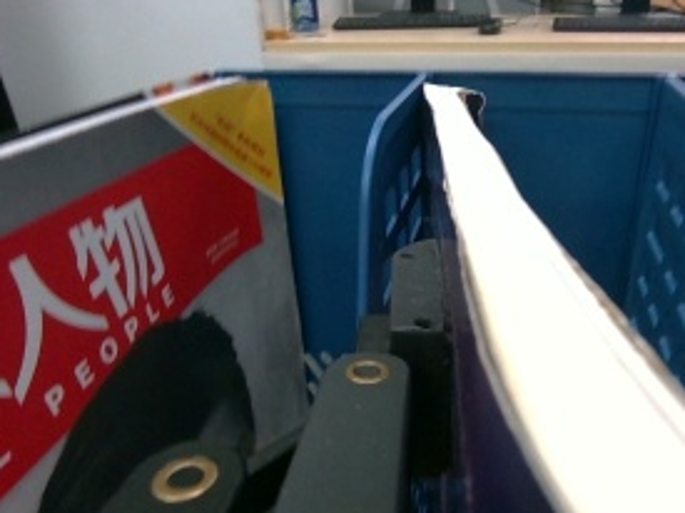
**Is there a magazine in view? Return a boolean.**
true

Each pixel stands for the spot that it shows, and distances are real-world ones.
**How far is the spot at pixel (x=53, y=412) to the spot at pixel (x=347, y=394)?**
approx. 3.8 inches

**Distance, the spot at pixel (x=486, y=110) to the spot at pixel (x=252, y=185)?**
approx. 3.7 inches

